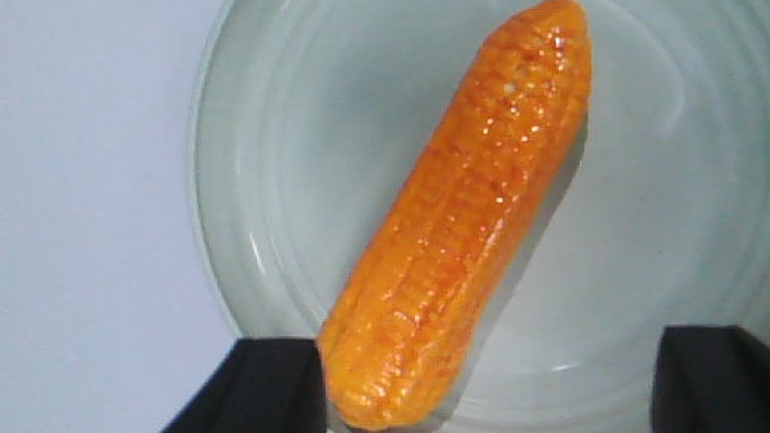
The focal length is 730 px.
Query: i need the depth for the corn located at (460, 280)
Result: 0.20 metres
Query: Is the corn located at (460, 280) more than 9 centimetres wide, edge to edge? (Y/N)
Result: N
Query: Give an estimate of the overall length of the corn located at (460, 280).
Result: 0.13 metres
